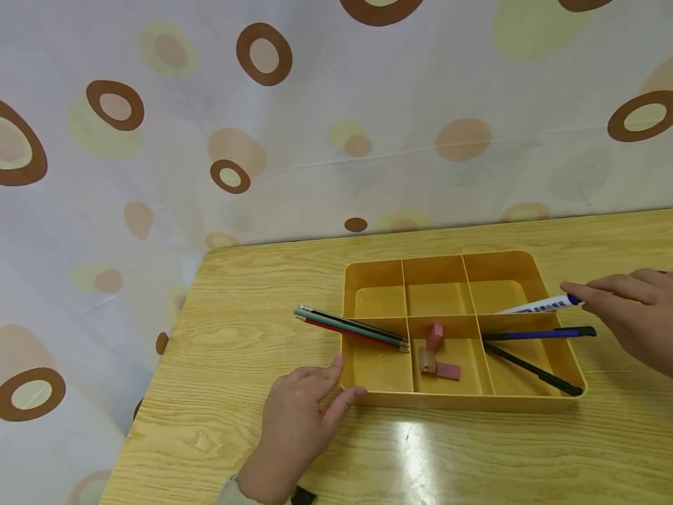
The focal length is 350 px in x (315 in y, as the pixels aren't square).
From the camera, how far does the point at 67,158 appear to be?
44.9cm

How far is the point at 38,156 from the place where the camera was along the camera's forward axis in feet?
1.220

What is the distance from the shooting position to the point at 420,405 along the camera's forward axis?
1.516 ft

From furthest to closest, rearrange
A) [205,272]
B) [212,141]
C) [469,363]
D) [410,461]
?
1. [205,272]
2. [212,141]
3. [469,363]
4. [410,461]

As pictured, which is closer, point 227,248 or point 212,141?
point 212,141

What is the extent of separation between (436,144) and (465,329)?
30.0cm

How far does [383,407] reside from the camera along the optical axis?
0.471 m

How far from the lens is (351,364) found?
51.5 cm

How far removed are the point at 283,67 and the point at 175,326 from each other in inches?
20.41

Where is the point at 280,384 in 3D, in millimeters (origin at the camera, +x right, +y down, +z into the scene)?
(-68, 177, 414)

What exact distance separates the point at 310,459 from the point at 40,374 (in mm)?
363

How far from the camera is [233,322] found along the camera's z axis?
2.020 ft

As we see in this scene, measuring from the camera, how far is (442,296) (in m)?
0.564

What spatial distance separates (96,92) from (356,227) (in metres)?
0.471

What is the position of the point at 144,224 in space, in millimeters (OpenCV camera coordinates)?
(-329, -53, 569)

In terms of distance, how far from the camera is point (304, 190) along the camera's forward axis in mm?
619

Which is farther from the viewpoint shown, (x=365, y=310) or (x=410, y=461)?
(x=365, y=310)

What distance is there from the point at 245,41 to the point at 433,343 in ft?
1.600

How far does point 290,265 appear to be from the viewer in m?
0.679

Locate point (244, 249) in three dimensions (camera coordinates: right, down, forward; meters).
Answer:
(-0.200, -0.008, 0.743)

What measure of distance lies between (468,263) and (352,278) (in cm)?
17.1

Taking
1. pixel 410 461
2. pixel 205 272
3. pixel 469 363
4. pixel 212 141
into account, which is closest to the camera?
pixel 410 461

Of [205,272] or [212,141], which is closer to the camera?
[212,141]
